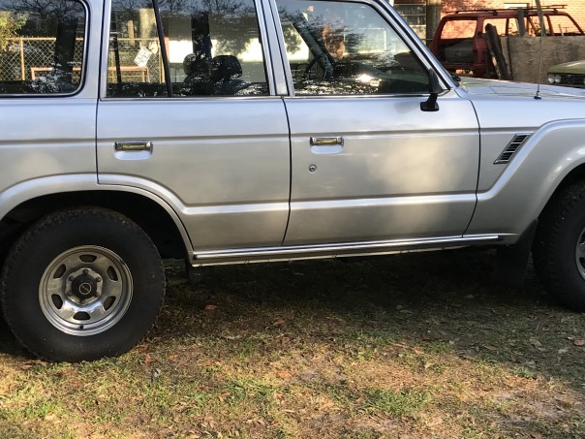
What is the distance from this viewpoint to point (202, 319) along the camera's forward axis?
5540 millimetres

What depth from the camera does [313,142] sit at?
482 cm

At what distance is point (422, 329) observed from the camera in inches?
211

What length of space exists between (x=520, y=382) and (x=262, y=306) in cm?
179

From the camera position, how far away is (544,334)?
5249mm

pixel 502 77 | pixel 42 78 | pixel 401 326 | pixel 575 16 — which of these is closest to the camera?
pixel 42 78

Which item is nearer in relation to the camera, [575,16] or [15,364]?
[15,364]

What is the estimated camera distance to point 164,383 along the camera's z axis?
453cm

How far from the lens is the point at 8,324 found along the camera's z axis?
4573mm

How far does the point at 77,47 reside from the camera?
4568 mm

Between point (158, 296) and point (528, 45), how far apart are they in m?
15.8

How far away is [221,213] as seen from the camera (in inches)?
186

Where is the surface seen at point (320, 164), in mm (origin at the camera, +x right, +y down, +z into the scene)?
(142, -287, 4840)

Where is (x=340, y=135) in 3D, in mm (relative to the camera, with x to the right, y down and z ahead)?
(249, -440, 4863)

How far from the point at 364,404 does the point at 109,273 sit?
1.44 m

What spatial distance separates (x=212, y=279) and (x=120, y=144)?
2.03 m

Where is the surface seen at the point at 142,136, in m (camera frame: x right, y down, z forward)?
(-0.73, -0.41, 4.54)

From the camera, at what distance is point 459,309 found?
18.8 ft

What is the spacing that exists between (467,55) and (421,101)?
14992 millimetres

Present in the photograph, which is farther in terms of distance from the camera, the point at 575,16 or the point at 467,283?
the point at 575,16

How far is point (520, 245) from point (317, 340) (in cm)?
132

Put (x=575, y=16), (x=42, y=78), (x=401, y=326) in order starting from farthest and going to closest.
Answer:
1. (x=575, y=16)
2. (x=401, y=326)
3. (x=42, y=78)

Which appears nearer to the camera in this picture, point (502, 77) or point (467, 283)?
point (467, 283)
